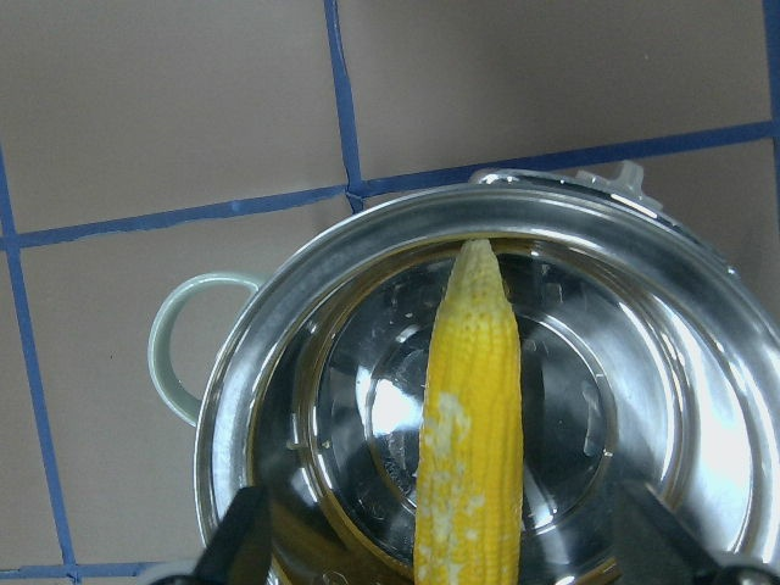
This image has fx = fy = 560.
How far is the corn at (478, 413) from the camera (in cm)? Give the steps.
True span ≈ 4.2 cm
Edge pixels: (423, 411), (520, 415)
Span in pixels = √((520 - 423)² + (415 - 411)²) = 97 px
Depth = focal length · true span / span in pixels = 560 · 4.2 / 97 = 24.2 cm
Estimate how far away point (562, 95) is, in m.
0.321
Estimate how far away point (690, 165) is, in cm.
31.4
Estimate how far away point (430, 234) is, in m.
0.217
